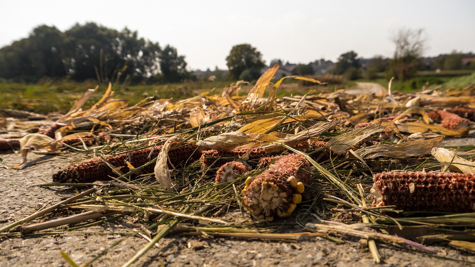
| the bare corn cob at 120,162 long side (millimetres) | 170 |
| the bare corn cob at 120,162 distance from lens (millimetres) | 385 |
